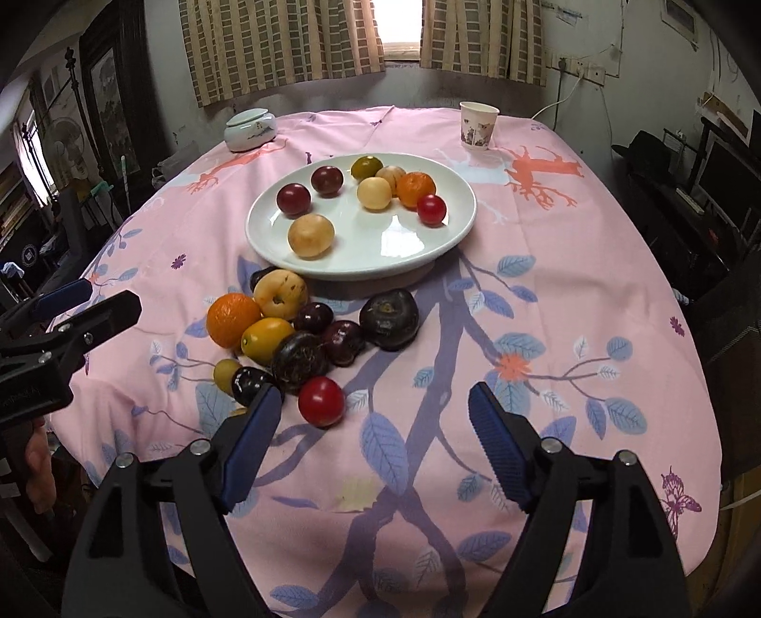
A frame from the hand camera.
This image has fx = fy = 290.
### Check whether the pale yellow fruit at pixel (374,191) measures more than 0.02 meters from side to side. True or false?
true

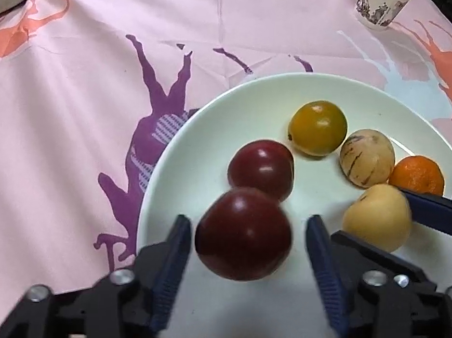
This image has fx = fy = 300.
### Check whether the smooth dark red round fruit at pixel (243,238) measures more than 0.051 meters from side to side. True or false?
false

